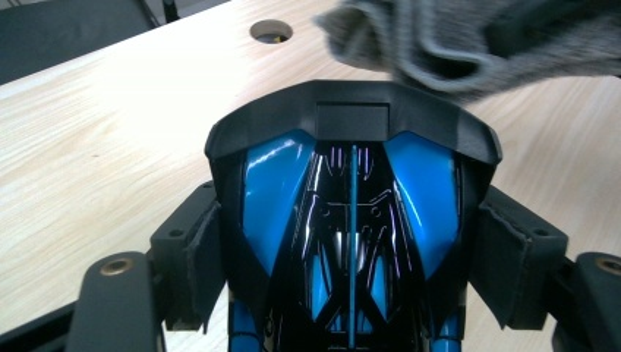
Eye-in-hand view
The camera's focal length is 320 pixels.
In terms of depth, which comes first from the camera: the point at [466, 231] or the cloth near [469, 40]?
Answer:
The point at [466, 231]
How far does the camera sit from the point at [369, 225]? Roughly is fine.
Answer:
3 in
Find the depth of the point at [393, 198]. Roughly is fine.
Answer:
3 in
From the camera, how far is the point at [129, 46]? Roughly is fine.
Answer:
13 in
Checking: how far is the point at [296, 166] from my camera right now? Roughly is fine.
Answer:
3 in
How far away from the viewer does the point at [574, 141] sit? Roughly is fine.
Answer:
12 in
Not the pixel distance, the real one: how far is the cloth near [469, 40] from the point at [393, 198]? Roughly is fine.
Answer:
5 in
